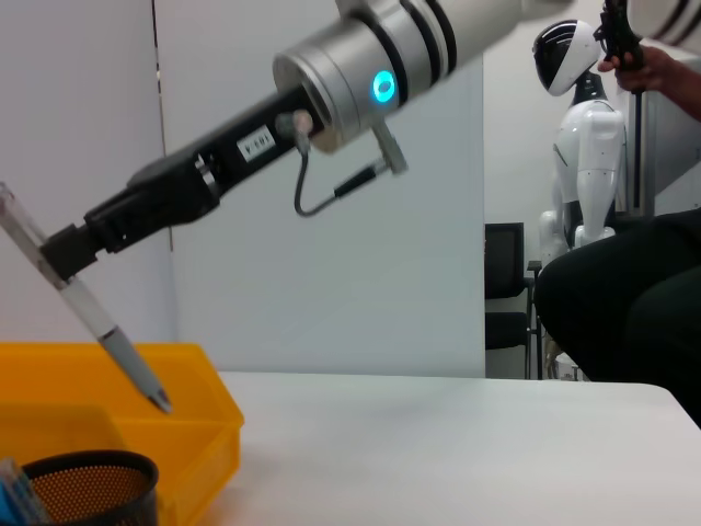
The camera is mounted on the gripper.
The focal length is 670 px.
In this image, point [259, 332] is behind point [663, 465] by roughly 12.3 in.
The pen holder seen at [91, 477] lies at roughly 14.2 in from the camera.
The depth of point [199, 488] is 17.6 in.
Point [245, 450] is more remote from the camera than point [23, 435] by 8.5 in.
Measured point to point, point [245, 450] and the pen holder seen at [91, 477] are 10.6 in apart.
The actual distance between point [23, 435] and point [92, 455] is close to 2.9 in.
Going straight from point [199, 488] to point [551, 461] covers 11.8 in.
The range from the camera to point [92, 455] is 14.3 in.
